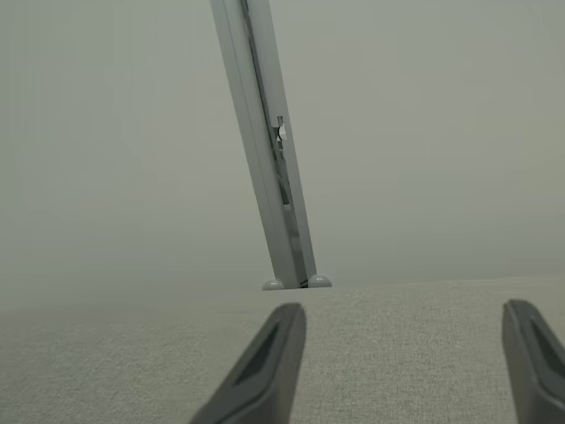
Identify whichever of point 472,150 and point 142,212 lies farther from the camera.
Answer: point 142,212
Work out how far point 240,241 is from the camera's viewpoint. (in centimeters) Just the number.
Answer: 84.1
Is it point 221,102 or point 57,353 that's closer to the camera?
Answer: point 57,353
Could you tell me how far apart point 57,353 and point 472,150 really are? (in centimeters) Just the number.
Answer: 56.0
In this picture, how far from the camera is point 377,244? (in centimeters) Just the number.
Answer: 78.9
